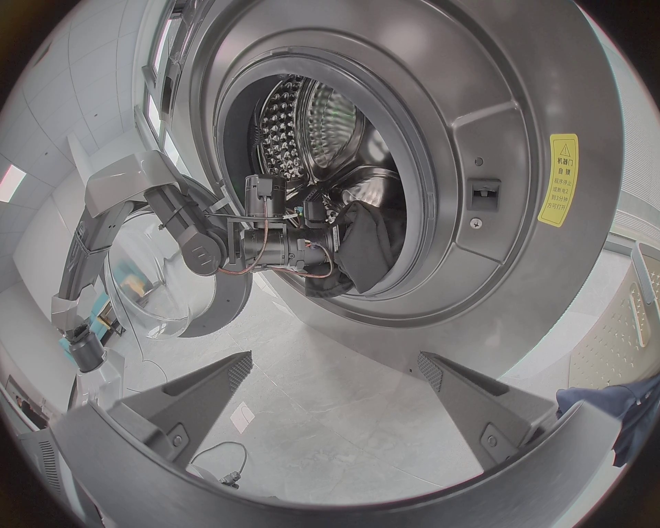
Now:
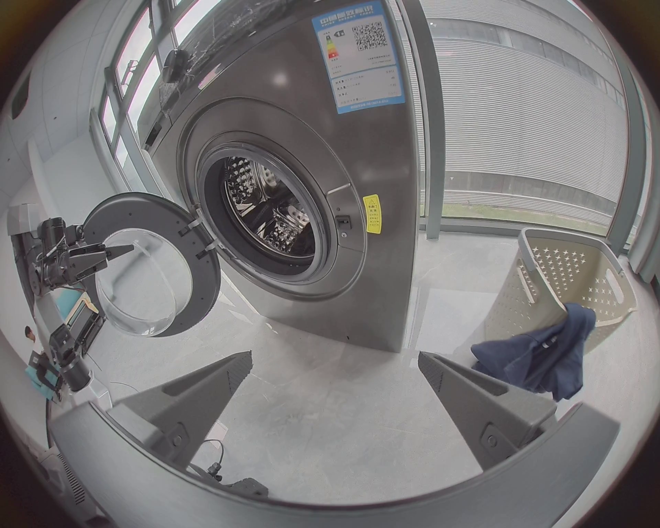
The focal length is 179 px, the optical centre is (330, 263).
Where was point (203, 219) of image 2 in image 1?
[229, 200]
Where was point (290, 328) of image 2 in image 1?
[334, 342]
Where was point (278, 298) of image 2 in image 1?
[324, 310]
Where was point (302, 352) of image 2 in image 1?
[346, 375]
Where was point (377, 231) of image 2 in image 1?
[558, 222]
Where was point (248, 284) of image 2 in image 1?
[287, 287]
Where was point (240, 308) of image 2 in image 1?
[278, 309]
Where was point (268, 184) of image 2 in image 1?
[318, 163]
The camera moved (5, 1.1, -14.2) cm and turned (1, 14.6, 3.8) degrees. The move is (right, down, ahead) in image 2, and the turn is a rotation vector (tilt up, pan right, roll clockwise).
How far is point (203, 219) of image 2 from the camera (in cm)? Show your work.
Same point in image 1: (229, 200)
Lens distortion: too large to triangulate
Estimated depth ≈ 39.2 cm
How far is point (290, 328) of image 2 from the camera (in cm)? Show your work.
Same point in image 1: (334, 342)
Lens distortion: small
Without the rotation = (334, 342) rotated by (-1, -14.6, -3.8) degrees = (293, 349)
Shift in y = 349 − 328 = 21 px
Pixels from centre = 349 − 263 = 86 px
Depth = (focal length × move down − pixels from centre × move ahead) / shift = (179 × 1.1 − 86 × (-14.2)) / 21 = (196.9 − (-1221.2)) / 21 = 1418.1 / 21 = 67.5 cm
